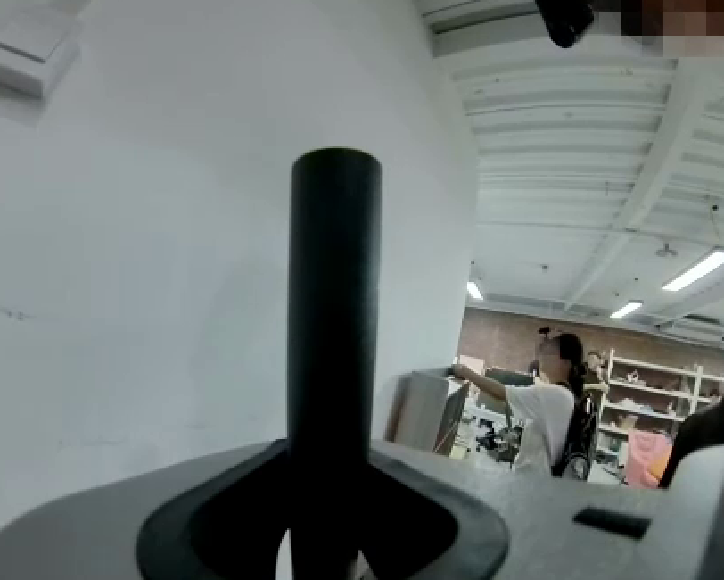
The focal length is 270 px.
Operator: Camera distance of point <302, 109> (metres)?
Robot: approximately 0.467 m
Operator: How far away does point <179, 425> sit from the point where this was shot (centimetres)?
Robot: approximately 30.4 cm
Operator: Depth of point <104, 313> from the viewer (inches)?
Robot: approximately 8.9 in
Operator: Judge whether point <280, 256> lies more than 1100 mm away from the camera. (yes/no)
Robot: no
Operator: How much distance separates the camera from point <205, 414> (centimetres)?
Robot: approximately 34.3 cm
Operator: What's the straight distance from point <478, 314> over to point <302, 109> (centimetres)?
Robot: approximately 653.2 cm
